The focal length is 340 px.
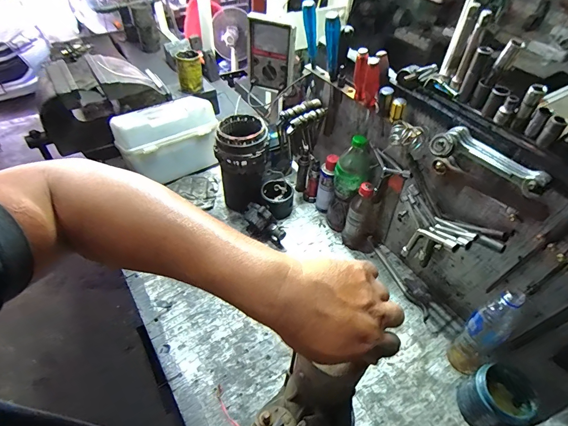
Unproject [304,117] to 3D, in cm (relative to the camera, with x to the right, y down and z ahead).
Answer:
(4.7, -22.1, 78.7)

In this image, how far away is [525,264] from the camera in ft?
1.807

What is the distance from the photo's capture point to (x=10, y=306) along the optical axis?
1584 mm

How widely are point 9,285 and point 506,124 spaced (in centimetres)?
62.3

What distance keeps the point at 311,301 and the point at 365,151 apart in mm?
541

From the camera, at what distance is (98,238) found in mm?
304

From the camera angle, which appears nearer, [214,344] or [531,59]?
[214,344]

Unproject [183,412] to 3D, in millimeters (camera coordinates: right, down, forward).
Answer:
(-178, 352, 597)

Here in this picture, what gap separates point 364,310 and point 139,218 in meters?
0.219

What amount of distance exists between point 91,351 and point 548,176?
1747mm

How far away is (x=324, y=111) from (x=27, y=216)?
26.15 inches

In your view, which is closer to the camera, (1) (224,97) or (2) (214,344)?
(2) (214,344)

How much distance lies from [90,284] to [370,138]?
1.538 meters

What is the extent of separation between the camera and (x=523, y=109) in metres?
0.471

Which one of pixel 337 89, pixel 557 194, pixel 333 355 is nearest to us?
pixel 333 355

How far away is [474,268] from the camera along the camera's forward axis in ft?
2.159

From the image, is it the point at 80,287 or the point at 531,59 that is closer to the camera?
the point at 80,287

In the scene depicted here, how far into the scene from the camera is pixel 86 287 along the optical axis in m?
1.640

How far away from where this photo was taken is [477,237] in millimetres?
558

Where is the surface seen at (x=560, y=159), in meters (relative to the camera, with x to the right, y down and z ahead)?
(0.379, -0.074, 0.462)

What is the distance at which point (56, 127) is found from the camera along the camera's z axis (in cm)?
97.3

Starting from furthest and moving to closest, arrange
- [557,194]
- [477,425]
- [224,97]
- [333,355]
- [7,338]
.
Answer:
[7,338]
[224,97]
[477,425]
[557,194]
[333,355]

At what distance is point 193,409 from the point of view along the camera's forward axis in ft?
1.974
